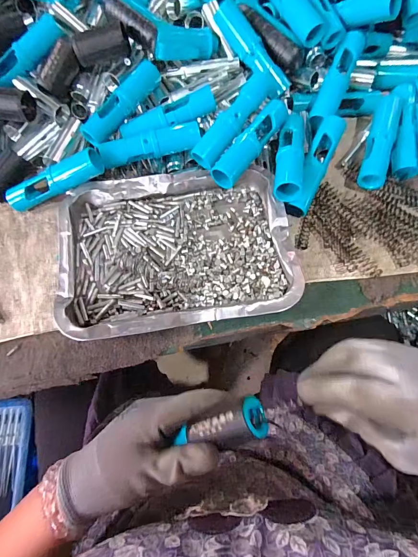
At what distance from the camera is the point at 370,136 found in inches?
15.65

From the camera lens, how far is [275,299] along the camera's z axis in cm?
32.4

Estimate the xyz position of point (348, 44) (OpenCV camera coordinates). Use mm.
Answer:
(172, -289, 400)

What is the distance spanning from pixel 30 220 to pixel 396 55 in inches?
22.54

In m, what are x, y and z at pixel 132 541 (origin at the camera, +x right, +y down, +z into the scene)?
(-0.056, 0.192, 0.236)

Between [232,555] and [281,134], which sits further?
[281,134]

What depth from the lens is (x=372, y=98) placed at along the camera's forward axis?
1.394 feet

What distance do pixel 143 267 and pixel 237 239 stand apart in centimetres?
11.3

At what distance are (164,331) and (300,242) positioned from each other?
0.612 ft

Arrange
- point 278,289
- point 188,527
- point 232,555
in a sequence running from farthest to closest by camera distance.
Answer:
point 278,289
point 188,527
point 232,555

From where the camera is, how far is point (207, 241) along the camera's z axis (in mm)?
376

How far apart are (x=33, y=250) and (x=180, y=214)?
7.09 inches

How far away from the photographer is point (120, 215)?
1.259 ft

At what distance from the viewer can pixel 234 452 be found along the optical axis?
16.66 inches

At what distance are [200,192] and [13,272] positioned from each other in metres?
0.24

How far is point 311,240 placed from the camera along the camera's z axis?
1.246ft

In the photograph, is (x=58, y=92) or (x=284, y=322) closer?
(x=284, y=322)

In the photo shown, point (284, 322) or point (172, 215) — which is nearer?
point (284, 322)

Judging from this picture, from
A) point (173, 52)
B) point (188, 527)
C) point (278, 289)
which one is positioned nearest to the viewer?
point (188, 527)

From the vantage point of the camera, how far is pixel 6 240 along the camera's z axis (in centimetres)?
39.1

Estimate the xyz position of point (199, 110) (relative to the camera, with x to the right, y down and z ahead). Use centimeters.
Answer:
(-1.2, -20.3, 39.2)

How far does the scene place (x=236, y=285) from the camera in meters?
0.35

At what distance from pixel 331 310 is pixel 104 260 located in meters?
0.26
